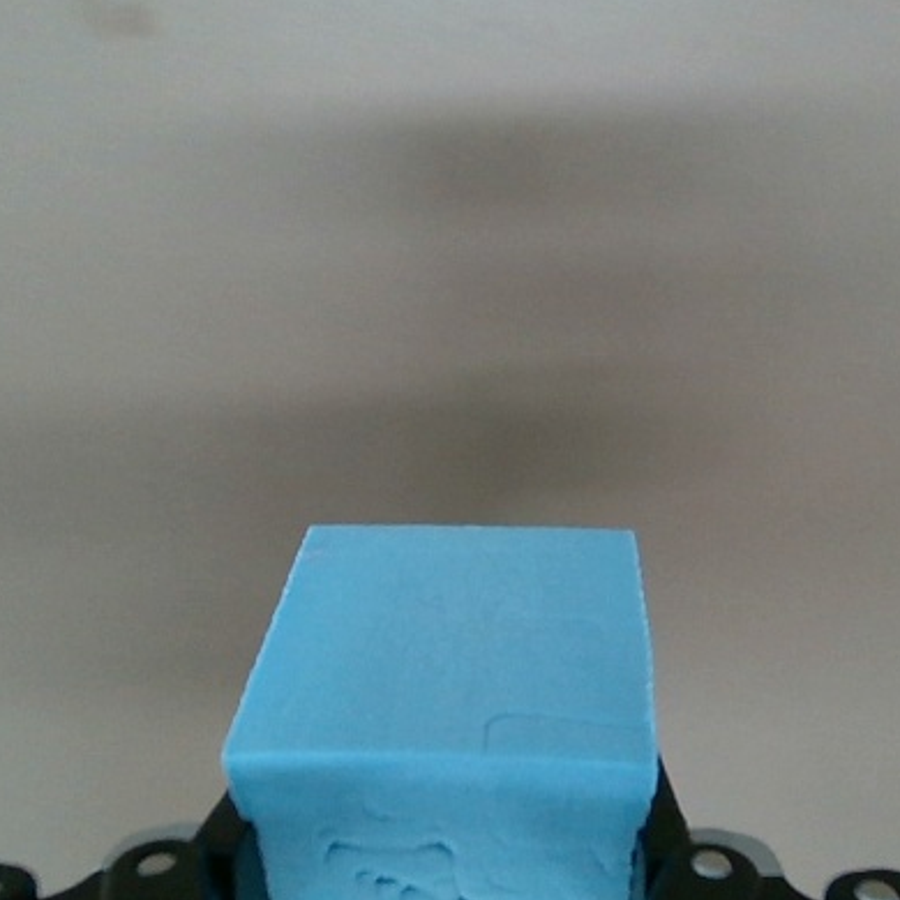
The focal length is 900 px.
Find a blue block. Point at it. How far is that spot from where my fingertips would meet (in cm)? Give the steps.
Where the fingertips would meet: at (458, 777), depth ≈ 16.4 cm
Blue block: at (439, 758), depth ≈ 12.3 cm
Ahead = object depth - fingertip depth = 12.3 - 16.4 = -4.1 cm
Right of the fingertips ≈ 0.0 cm
Down from the fingertips ≈ -1.8 cm
Distance = sqrt(ahead^2 + right^2 + down^2) = sqrt((-4.1)^2 + 0.0^2 + (-1.8)^2) = 4.5 cm
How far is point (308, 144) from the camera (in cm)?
29.7
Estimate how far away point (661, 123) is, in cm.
29.5
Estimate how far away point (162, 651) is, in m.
0.39
